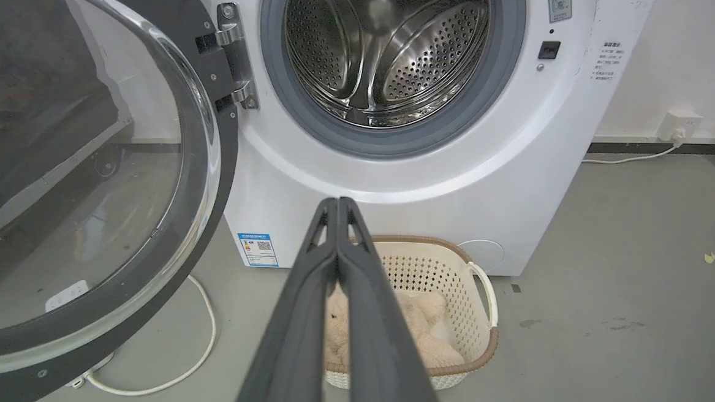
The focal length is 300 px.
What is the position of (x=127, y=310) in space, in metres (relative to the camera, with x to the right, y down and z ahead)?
(-0.208, 0.099, 0.261)

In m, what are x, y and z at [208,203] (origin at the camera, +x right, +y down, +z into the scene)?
(-0.161, 0.003, 0.315)

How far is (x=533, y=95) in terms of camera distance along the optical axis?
41.7cm

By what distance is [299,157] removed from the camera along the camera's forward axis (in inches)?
19.92

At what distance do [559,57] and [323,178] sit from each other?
1.255 ft

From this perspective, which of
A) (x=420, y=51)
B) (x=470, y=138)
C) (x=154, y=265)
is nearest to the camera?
(x=154, y=265)

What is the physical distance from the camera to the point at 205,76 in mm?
342

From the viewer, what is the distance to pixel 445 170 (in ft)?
1.65

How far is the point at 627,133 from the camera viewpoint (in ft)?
3.29

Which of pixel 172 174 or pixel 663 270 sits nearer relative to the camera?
pixel 172 174

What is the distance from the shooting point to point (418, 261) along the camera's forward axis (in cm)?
60.5

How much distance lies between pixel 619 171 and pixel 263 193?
1108mm

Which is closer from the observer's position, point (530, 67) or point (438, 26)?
point (530, 67)

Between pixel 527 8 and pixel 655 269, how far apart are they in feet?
2.33

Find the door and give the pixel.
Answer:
(78, 172)

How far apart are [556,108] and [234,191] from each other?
52.4cm

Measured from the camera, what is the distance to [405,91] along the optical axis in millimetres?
727

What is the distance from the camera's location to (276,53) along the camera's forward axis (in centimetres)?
39.8
